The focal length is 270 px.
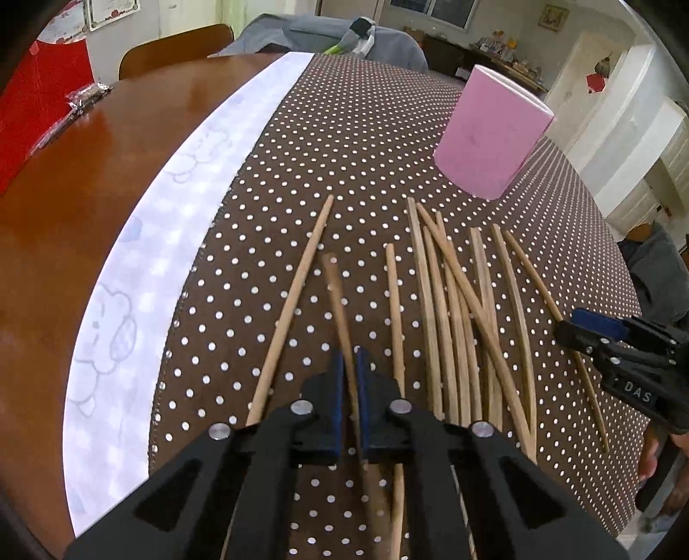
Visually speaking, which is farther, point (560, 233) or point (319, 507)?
point (560, 233)

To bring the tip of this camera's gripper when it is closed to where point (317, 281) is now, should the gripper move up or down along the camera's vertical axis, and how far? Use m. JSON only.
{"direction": "up", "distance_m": 0.038}

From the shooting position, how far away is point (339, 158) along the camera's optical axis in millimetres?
194

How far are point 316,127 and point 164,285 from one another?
18.9 cm

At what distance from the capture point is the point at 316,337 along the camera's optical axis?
5.06 inches

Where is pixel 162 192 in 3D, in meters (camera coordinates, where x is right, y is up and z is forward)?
(-0.136, 0.070, 0.153)

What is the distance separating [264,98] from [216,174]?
149 millimetres

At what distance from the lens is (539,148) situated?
0.34m

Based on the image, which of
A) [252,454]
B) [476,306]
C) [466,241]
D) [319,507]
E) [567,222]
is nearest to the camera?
[252,454]

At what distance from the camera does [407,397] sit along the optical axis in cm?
12.2

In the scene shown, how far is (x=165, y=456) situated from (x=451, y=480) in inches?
4.92

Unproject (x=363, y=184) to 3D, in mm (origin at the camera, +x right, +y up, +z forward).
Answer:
(12, 75, 184)

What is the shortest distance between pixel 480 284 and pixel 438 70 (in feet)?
15.38

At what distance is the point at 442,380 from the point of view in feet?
0.42

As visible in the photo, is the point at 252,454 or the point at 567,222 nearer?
the point at 252,454

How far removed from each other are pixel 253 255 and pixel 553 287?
0.766 feet

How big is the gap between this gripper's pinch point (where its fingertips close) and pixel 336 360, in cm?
2.3

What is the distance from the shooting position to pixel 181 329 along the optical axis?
116 millimetres

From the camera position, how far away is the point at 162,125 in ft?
0.66

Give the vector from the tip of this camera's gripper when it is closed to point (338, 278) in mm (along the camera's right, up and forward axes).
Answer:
(-4, 40, 15)

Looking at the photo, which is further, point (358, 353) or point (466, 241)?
point (466, 241)

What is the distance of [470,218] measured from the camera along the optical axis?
192 millimetres

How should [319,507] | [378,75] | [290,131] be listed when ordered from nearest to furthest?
[319,507] < [290,131] < [378,75]

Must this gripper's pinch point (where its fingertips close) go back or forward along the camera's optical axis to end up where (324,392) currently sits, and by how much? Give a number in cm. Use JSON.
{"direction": "back", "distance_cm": 4.5}

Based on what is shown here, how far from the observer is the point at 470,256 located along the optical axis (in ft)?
0.56

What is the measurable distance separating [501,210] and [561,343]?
129 mm

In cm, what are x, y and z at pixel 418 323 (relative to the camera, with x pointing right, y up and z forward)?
(4.0, -2.0, 14.2)
